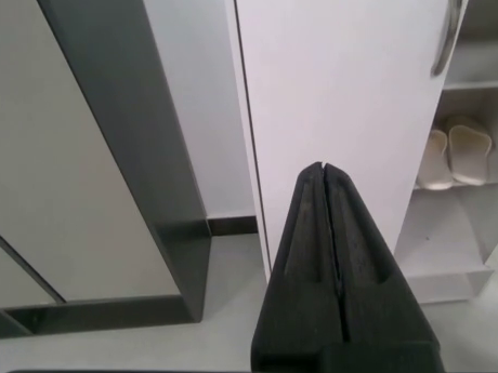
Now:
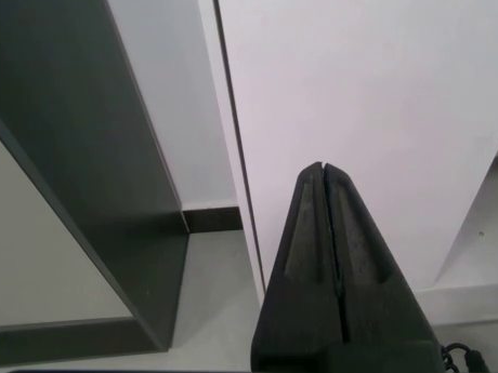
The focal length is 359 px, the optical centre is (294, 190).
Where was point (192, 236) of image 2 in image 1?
[213, 238]
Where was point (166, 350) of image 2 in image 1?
[199, 322]
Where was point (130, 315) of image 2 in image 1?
[178, 293]
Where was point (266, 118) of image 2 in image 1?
[276, 176]
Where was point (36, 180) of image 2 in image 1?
[141, 207]
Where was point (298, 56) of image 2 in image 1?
[293, 148]
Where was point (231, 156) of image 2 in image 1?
[255, 195]
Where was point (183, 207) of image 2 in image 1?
[208, 216]
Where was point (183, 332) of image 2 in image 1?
[210, 309]
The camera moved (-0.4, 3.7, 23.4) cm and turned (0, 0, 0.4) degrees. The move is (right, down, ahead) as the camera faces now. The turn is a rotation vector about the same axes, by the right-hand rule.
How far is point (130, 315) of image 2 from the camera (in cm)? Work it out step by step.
Match in image 1: (178, 293)
Lens distortion: small
Corrected for the turn = (178, 293) rotated by (0, 0, -0.4) degrees = (179, 294)
Shift in x = 179 − 130 = 49 px
Pixels from centre = 179 − 294 = -115 px
Depth = (focal length × move right − pixels from centre × move ahead) / shift = (359 × (-0.4) − (-115) × 23.4) / 49 = (-143.6 − (-2691)) / 49 = 2547.4 / 49 = 52.0 cm
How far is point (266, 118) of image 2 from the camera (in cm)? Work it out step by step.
Match in image 1: (276, 176)
Lens distortion: small
Corrected for the turn = (276, 176) rotated by (0, 0, -0.4) degrees = (276, 176)
Shift in y = 176 − 118 = 58 px
Pixels from centre = 176 − 190 = -14 px
Depth = (focal length × move down − pixels from centre × move ahead) / shift = (359 × 3.7 − (-14) × 23.4) / 58 = (1328.3 − (-327.6)) / 58 = 1655.9 / 58 = 28.6 cm
